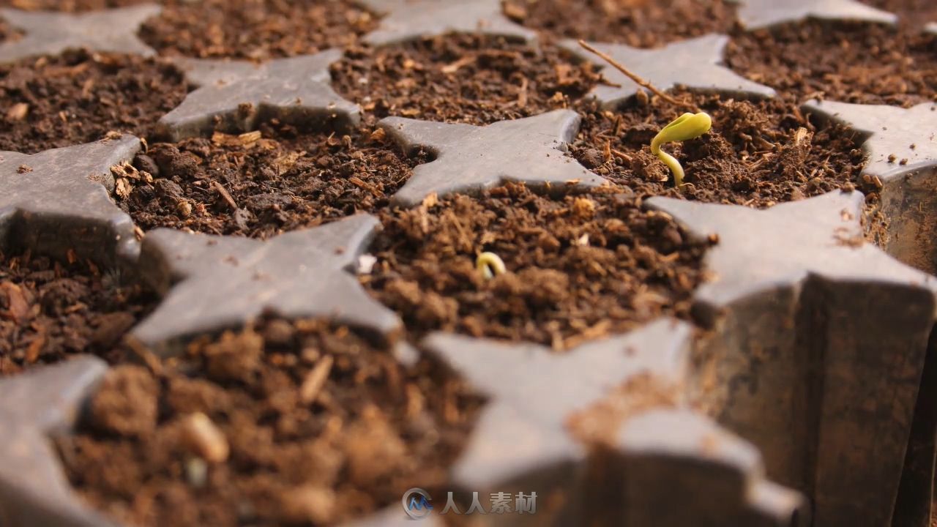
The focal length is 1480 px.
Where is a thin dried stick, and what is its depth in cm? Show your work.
Pixel: (637, 77)
Edges: (579, 42), (698, 110)
Apparent size = √((698 − 579)² + (110 − 42)²) = 137 px
Physical size ≈ 2.3 cm
Distance = focal length × physical size / apparent size = 1480 × 2.3 / 137 = 24.8 cm
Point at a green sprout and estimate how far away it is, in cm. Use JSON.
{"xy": [679, 133], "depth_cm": 23.0}
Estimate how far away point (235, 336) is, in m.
0.19
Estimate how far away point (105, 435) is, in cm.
18.4
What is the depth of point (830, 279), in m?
0.20
